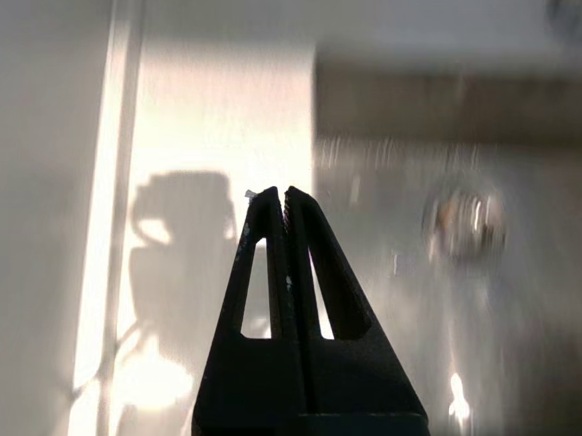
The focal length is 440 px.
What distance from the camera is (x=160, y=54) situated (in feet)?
1.276

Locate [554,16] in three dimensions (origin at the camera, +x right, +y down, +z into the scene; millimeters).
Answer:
(257, -198, 455)

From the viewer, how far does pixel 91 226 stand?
1.026 ft

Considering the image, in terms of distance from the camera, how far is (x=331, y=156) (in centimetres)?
39.4

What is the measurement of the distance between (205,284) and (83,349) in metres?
0.105

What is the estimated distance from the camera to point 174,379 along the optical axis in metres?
0.339

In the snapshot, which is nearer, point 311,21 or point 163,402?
point 163,402

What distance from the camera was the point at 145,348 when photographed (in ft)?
1.119

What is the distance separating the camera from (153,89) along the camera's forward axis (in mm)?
382

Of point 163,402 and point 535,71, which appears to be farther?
point 535,71

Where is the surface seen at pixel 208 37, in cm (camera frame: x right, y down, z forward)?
(-7.8, -16.7, 39.8)

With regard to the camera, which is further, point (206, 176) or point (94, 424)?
point (206, 176)

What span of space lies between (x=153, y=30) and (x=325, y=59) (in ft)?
0.531

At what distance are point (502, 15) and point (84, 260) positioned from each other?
45.1cm

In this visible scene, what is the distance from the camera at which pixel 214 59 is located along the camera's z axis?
1.296 ft

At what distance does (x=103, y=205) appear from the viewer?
1.049 feet

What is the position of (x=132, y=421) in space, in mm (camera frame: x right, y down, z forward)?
(-126, 162, 329)

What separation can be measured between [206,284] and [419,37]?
1.012 ft

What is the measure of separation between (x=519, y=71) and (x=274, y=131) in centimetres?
24.9

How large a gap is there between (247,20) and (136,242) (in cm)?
23.1

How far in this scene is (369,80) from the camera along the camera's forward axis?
41.8 centimetres
